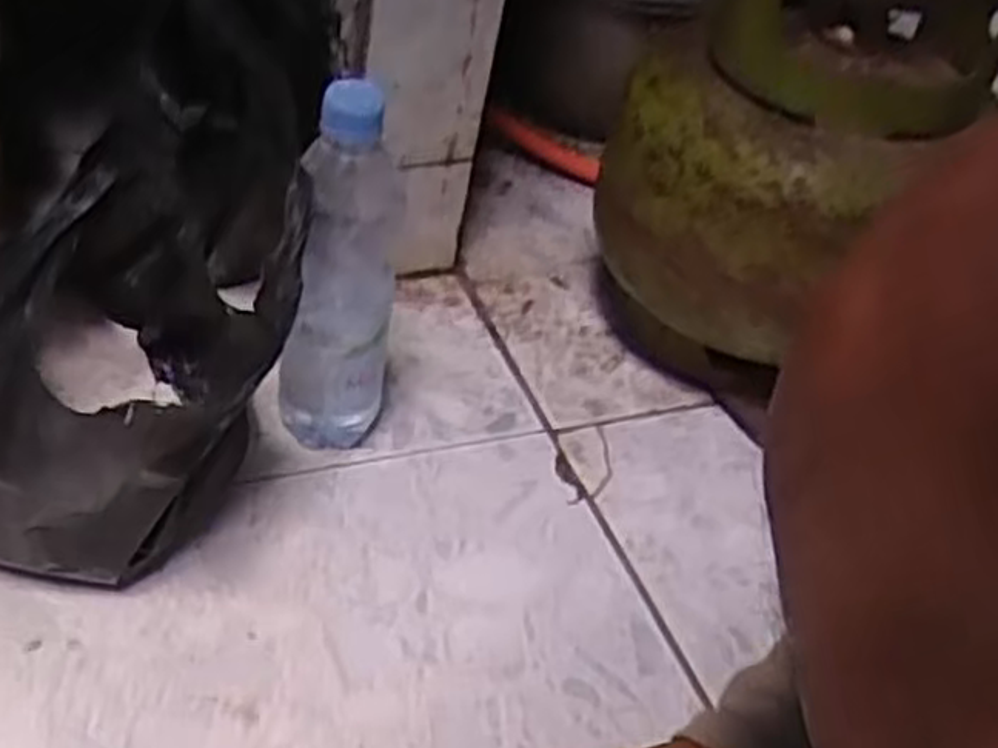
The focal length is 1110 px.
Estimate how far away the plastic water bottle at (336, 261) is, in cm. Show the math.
Endpoints: (361, 78), (324, 449)
True size ≈ 21.8 cm
Size in the image = √((361 − 324)² + (449 − 78)²) = 373 px
Distance = focal length × true size ÷ size in the image = 1110 × 21.8 ÷ 373 = 64.9 cm
